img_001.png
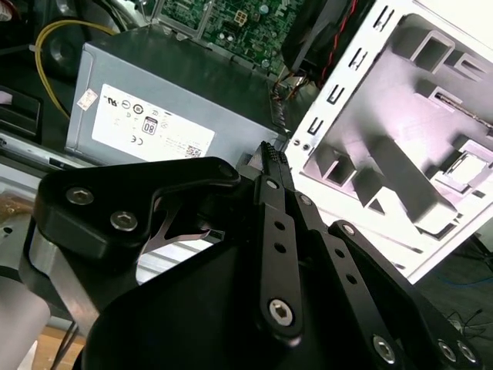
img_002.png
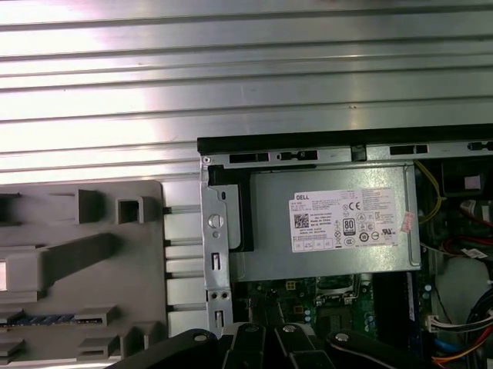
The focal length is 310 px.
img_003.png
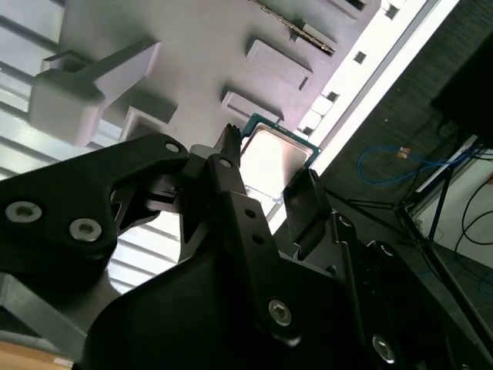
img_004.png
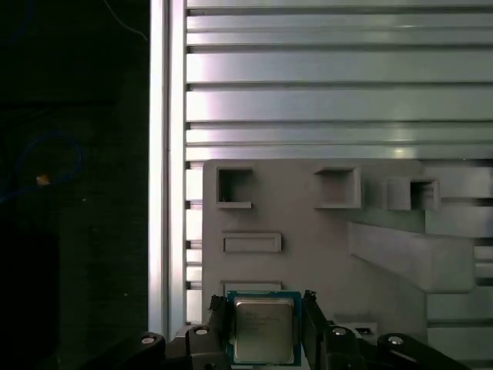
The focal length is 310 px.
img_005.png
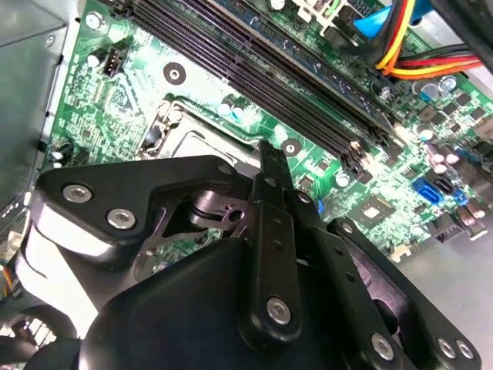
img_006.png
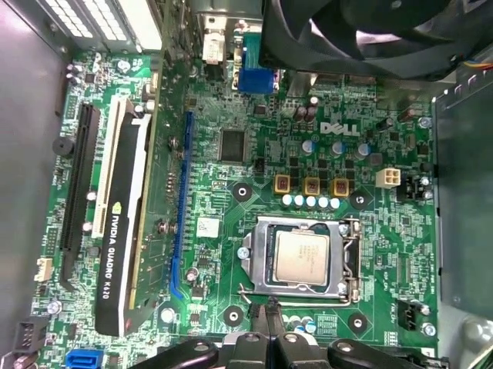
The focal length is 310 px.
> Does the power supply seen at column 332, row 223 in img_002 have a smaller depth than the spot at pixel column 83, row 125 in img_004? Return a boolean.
True
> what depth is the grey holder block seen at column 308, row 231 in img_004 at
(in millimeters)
298
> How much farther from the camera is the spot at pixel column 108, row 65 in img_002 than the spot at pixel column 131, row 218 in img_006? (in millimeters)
263
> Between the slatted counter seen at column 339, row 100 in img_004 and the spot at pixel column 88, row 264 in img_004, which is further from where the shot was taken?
spot at pixel column 88, row 264 in img_004
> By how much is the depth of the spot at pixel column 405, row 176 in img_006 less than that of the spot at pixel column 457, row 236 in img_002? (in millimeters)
129
